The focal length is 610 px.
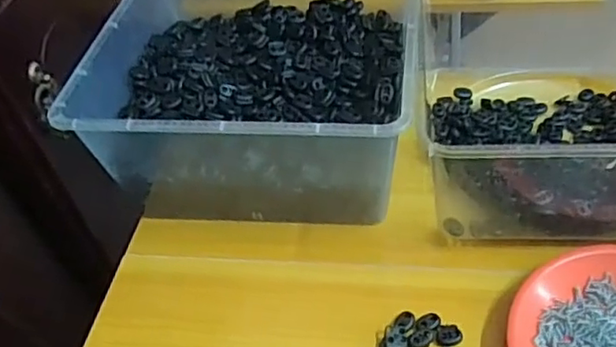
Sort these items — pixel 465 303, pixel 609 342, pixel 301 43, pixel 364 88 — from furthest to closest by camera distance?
pixel 301 43 → pixel 364 88 → pixel 465 303 → pixel 609 342

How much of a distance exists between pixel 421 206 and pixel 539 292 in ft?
0.488

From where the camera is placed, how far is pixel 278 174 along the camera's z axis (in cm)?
56.2

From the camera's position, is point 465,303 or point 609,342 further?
point 465,303

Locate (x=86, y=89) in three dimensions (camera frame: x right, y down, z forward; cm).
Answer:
(-19.6, -7.4, 57.6)

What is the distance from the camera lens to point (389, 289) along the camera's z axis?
0.552 meters

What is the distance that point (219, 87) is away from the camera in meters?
0.639

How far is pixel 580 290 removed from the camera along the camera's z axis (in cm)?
49.7

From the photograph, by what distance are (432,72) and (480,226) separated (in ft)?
0.811

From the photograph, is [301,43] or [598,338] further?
[301,43]

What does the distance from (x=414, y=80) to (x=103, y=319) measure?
33.6 centimetres

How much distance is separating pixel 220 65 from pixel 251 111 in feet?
0.268

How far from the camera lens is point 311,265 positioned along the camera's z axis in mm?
570

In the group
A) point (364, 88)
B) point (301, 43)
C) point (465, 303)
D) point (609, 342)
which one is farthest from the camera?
point (301, 43)

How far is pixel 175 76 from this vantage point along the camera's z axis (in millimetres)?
642

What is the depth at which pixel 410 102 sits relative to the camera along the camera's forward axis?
0.481 meters

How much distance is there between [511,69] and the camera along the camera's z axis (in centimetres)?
72.3

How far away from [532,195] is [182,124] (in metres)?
0.306

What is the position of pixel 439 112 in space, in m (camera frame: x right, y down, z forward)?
(0.145, -0.067, 0.663)

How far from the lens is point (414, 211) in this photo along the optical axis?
58.7 cm

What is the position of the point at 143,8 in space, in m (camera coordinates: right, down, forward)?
(-0.175, -0.178, 0.693)

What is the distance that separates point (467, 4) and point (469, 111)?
342 millimetres

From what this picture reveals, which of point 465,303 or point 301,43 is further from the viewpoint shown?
point 301,43
